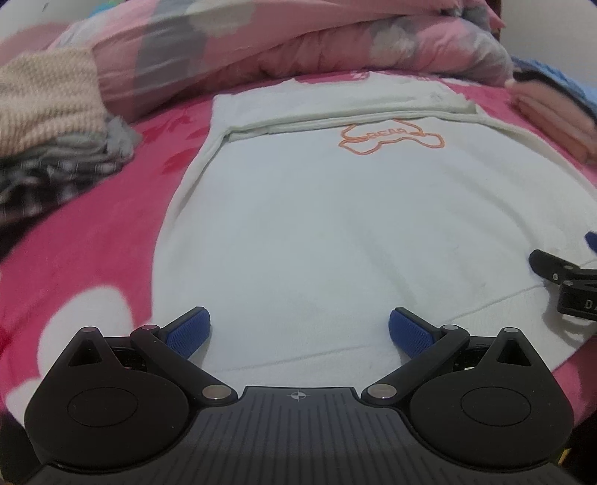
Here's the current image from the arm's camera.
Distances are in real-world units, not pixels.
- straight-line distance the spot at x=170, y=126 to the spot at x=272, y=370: 18.3 inches.
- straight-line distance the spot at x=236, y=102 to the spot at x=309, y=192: 12.0 inches.
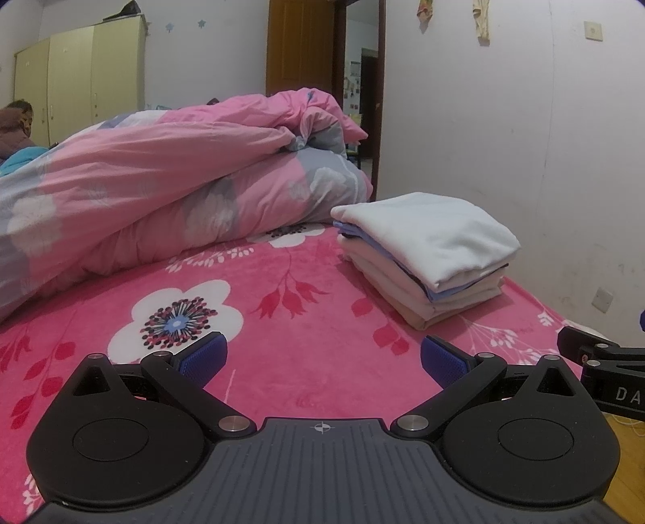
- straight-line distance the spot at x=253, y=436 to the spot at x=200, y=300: 20.6 inches.
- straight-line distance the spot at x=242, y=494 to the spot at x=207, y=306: 20.3 inches.
